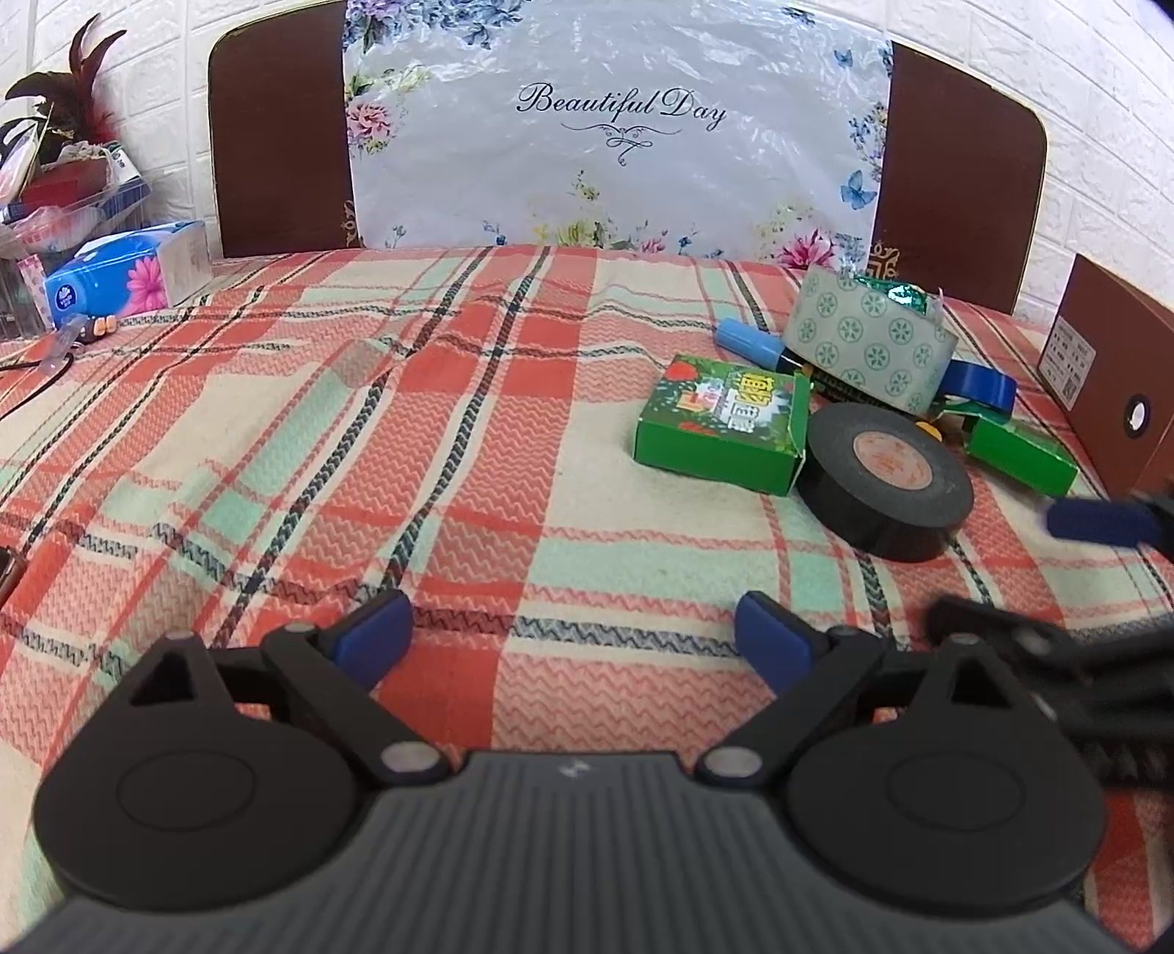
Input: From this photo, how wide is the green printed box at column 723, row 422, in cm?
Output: 6.2 centimetres
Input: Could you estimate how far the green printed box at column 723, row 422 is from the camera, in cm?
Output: 19.7 centimetres
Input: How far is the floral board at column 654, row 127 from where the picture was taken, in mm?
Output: 382 millimetres
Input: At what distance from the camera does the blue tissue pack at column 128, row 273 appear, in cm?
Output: 29.7 centimetres
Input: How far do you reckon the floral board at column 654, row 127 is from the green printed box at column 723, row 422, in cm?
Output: 32.2 centimetres
